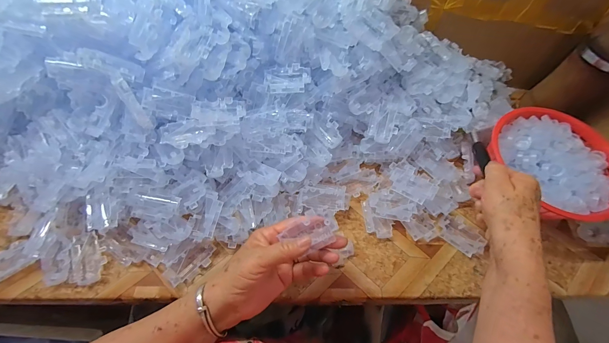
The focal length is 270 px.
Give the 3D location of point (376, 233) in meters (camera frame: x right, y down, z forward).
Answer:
(0.109, 0.093, 0.405)

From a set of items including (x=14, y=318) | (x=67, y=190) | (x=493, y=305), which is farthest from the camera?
(x=14, y=318)

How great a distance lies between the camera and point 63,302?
360 millimetres

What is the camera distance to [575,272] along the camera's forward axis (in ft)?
1.307

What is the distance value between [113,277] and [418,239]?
17.13 inches

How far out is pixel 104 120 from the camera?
1.139 ft

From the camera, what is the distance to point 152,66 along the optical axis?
0.354m

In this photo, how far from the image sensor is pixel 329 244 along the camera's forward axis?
1.010 ft

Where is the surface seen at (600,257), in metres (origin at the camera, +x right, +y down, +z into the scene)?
(0.462, 0.134, 0.416)

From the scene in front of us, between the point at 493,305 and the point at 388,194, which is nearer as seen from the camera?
the point at 493,305

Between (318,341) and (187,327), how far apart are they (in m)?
0.288

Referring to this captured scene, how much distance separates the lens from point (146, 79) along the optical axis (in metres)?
0.359

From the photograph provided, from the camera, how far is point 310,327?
19.79 inches

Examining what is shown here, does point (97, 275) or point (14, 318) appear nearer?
point (97, 275)

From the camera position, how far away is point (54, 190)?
33.9 centimetres

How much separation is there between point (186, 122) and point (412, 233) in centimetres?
36.4

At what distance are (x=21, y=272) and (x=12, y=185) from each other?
129 millimetres

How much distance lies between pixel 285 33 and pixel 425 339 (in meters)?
0.913

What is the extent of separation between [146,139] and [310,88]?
0.246 metres

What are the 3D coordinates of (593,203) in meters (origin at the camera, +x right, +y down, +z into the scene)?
(0.408, 0.045, 0.377)

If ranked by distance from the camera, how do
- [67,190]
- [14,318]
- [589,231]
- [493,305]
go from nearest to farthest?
[493,305] → [67,190] → [589,231] → [14,318]

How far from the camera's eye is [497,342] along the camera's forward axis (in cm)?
27.5

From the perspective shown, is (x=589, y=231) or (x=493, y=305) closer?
(x=493, y=305)
